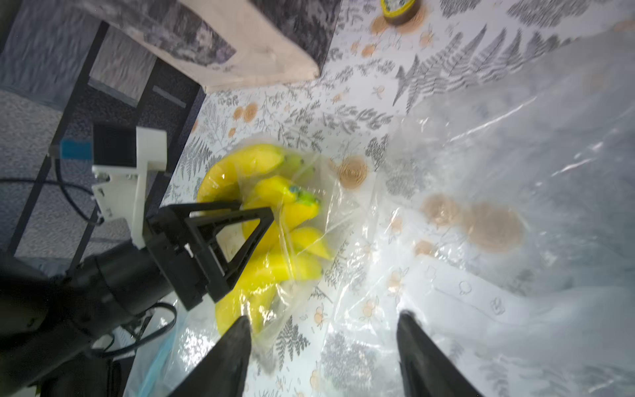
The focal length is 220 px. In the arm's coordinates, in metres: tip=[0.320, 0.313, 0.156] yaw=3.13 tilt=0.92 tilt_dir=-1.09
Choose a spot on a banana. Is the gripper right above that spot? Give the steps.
Banana: pixel (275, 271)
Spot straight below the gripper: (402, 300)
Gap right in the picture ≈ -0.112 m
Gap up in the picture ≈ 0.025 m
Picture right, in the arm's axes = (cos(yaw), sin(yaw)) = (cos(3.13), sin(3.13)) = (-1.000, 0.012)
Picture up, in the arm's axes = (-sin(yaw), cos(yaw)) = (-0.012, -1.000)
Move = gap right * picture right + gap up * picture up = -0.112 * (-1.000, 0.012) + 0.025 * (-0.012, -1.000) = (0.112, -0.026) m
Goal = tip + move = (0.320, 0.313) + (0.112, -0.026) = (0.432, 0.287) m
Distance to move = sqrt(0.112^2 + (-0.026)^2) = 0.115 m
Lined up (within 0.02 m)? 0.115 >= 0.02, so no
